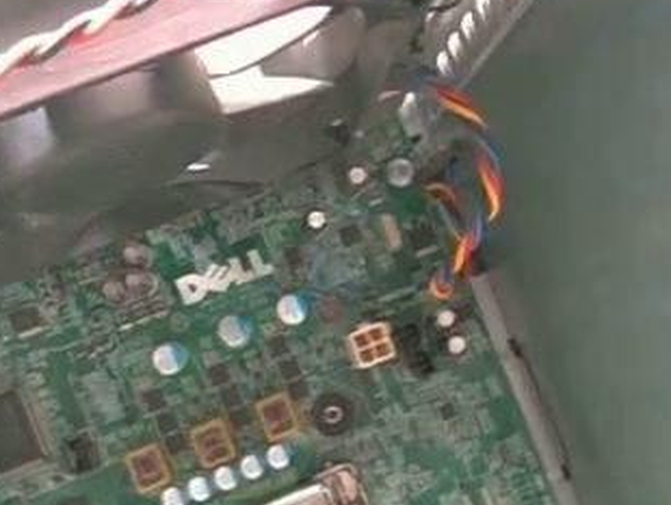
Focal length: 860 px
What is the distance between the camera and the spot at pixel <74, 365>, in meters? 0.229
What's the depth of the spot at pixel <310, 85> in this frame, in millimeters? 166
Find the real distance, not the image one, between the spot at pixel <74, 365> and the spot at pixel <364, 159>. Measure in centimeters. 9.9
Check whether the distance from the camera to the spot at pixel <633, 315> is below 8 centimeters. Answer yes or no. No.
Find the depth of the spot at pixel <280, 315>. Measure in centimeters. 23.1
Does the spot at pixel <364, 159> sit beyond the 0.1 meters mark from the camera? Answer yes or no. Yes.
